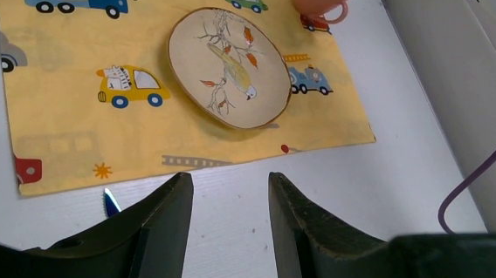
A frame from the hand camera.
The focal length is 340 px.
forward end effector travel left to the round plate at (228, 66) - 32 centimetres
